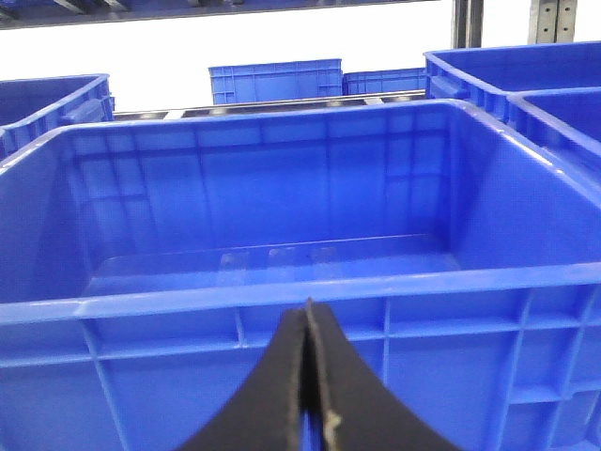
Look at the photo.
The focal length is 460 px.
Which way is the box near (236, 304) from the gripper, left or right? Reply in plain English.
The side of the gripper that the box near (236, 304) is on is the left.
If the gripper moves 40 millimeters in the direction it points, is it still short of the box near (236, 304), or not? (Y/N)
Y.
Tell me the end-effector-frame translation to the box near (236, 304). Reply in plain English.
The hand-frame displacement from the fingertips to the box near (236, 304) is 30 millimeters to the left, 38 millimeters down and 79 millimeters forward.
